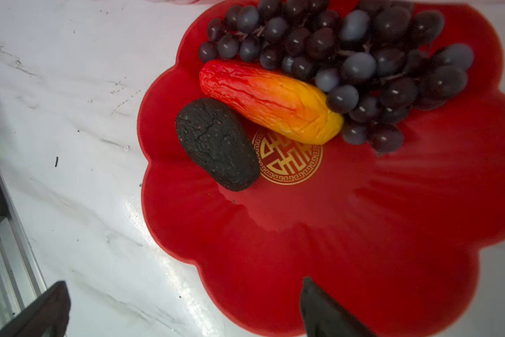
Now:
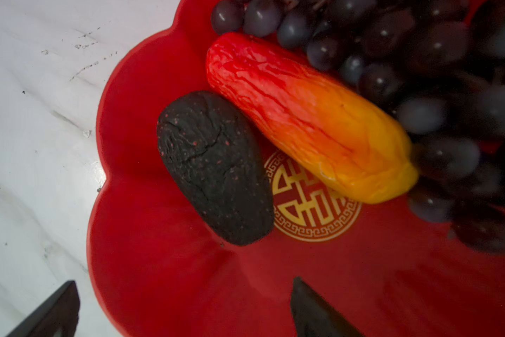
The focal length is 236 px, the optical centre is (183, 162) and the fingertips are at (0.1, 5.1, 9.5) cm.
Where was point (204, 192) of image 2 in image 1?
[210, 156]
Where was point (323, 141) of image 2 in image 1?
[277, 109]
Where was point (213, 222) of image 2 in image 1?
[220, 175]
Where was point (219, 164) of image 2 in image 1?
[217, 136]
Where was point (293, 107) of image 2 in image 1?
[255, 93]
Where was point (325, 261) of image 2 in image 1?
[307, 195]
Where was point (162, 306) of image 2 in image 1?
[197, 241]
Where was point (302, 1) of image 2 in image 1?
[249, 34]
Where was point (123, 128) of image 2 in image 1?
[154, 132]
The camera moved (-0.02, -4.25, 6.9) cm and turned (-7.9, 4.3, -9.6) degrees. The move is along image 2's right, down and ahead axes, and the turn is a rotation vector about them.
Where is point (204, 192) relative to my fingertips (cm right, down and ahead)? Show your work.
Same point in image 1: (210, 156)
Lens distortion: small
Corrected for the turn = (210, 156) rotated by (7.9, -4.3, 9.6) degrees = (196, 127)
Disparity in y = 127 - 192 = -65 px
Pixels from centre = 127 - 162 = -35 px
Depth = (focal length × move down - pixels from centre × move ahead) / disparity = (236 × (-4.25) - (-35) × 6.9) / (-65) = (-1003 - (-241.5)) / (-65) = -761.5 / (-65) = 11.7 cm
Right of the camera = (x - centre x) × depth / focal length = (204 - 183) × 11.7 / 236 = 1.0 cm
Down from the camera = (y - centre y) × depth / focal length = (192 - 162) × 11.7 / 236 = 1.5 cm
Offset = (right, down, depth) - fingertips = (1.0, 1.5, 11.7) - (0.1, 5.1, 9.5) = (0.9, -3.6, 2.2) cm
Between the fingers? no
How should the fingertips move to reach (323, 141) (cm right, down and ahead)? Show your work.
Same point in image 1: (277, 109)
Lens distortion: small
Corrected for the turn = (277, 109) rotated by (7.9, -4.3, 9.6) degrees = (270, 91)
Disparity in x = 270 - 323 = -53 px
Pixels from centre = 270 - 183 = 87 px
Depth = (focal length × move right - pixels from centre × move ahead) / disparity = (236 × (-0.02) - 87 × 6.9) / (-53) = (-4.72 - 600.3) / (-53) = -605.02 / (-53) = 11.4 cm
Right of the camera = (x - centre x) × depth / focal length = (323 - 183) × 11.4 / 236 = 6.8 cm
Down from the camera = (y - centre y) × depth / focal length = (141 - 162) × 11.4 / 236 = -1.0 cm
Offset = (right, down, depth) - fingertips = (6.8, -1.0, 11.4) - (0.1, 5.1, 9.5) = (6.7, -6.1, 1.9) cm
Between the fingers? no
